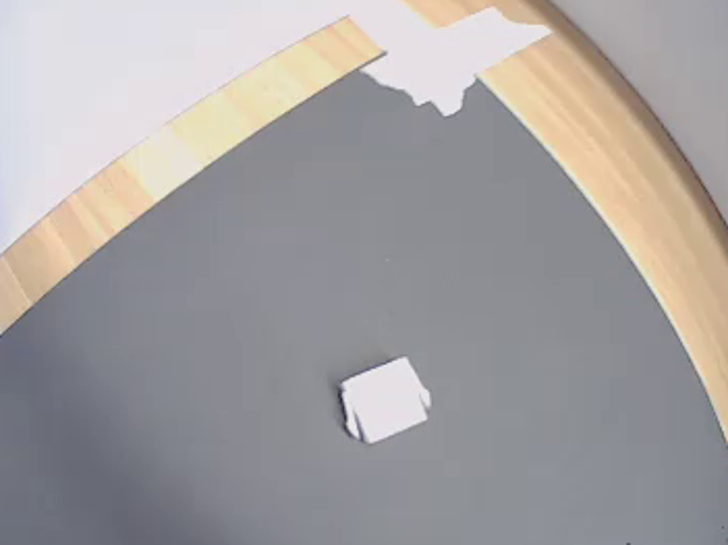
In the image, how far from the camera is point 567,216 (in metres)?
0.250

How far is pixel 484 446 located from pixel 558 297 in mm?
71

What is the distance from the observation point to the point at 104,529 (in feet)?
0.598

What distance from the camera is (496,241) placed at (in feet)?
0.786

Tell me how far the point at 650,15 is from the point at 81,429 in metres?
0.335

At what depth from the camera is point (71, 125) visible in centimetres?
17.7

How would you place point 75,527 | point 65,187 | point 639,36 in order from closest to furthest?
point 75,527, point 65,187, point 639,36

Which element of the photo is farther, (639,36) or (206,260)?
(639,36)

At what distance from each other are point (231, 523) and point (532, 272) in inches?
6.14

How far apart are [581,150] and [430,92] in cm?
8.2

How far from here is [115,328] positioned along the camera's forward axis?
0.669 feet

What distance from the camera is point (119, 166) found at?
0.726ft

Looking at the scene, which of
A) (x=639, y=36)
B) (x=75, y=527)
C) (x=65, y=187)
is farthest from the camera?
(x=639, y=36)

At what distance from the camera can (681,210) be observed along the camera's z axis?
0.270 m

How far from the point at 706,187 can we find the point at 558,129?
0.117 meters

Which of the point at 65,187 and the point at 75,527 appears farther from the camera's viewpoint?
the point at 65,187

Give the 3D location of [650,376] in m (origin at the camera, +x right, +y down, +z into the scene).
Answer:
(0.140, 0.047, 0.238)

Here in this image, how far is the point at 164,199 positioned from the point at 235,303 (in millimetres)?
51

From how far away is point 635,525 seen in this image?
0.217 meters

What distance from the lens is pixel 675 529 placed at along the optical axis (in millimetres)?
220

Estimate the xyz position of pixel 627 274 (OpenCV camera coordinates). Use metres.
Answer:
(0.128, 0.000, 0.249)

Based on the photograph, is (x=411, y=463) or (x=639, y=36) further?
(x=639, y=36)

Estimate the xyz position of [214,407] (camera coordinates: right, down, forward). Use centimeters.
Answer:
(-5.3, 4.8, 20.3)
